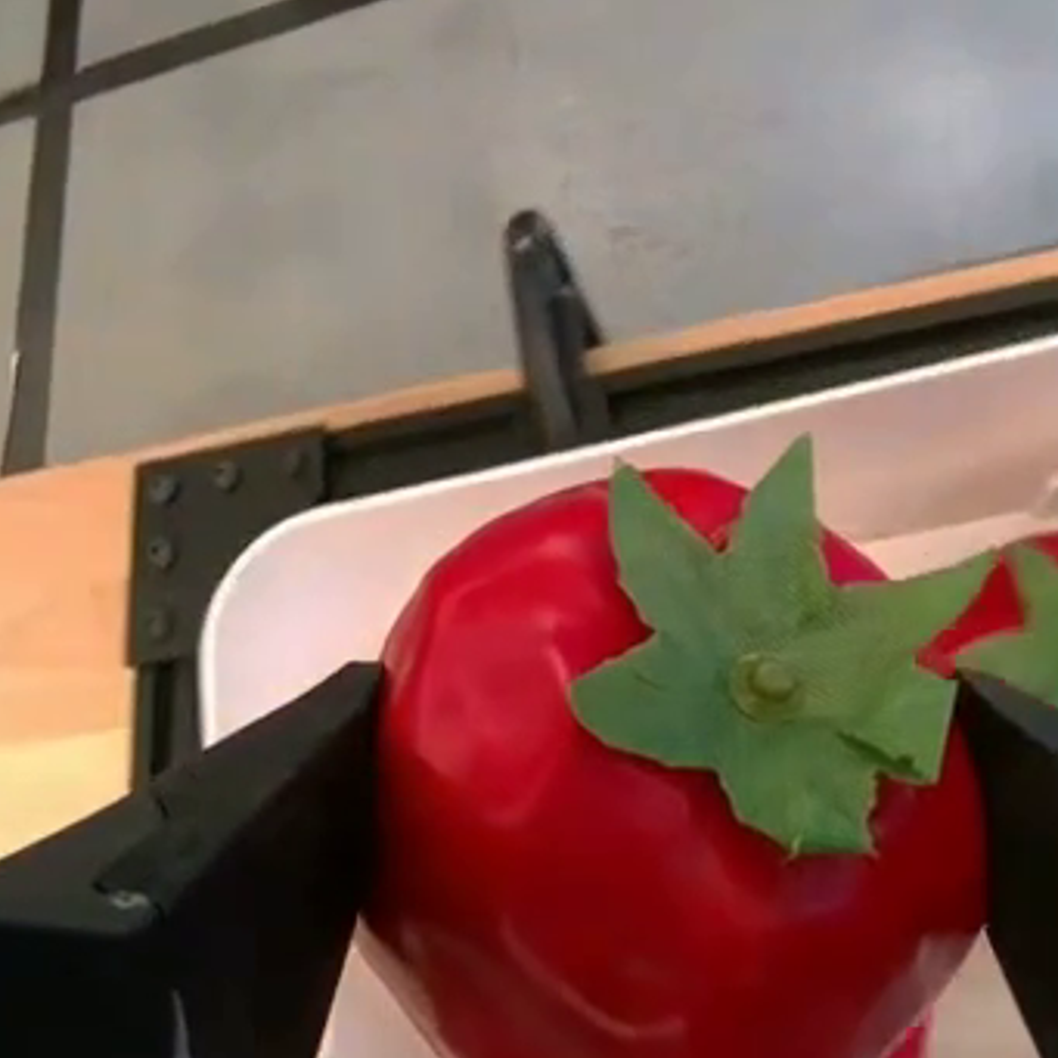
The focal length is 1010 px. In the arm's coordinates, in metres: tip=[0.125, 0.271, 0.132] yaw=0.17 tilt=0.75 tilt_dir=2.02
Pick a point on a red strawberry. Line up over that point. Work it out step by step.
Red strawberry: pixel (650, 795)
Spot straight below the gripper: (659, 729)
Offset right in the image ≈ 0.002 m
Offset up in the image ≈ -0.010 m
Image right, in the arm's axes = (cos(yaw), sin(yaw)) = (cos(0.17), sin(0.17)) = (0.986, 0.169)
Image up, in the arm's axes = (-sin(yaw), cos(yaw)) = (-0.169, 0.986)
Move = offset right × image right + offset up × image up = 0.002 × (0.986, 0.169) + (-0.010) × (-0.169, 0.986) = (0.004, -0.010) m
New position = tip + move = (0.125, 0.271) + (0.004, -0.010) = (0.129, 0.261) m
Distance to move = √(0.004² + (-0.010)²) = 0.011 m
Lined up before the move (within 0.02 m)? 0.011 < 0.02, so yes
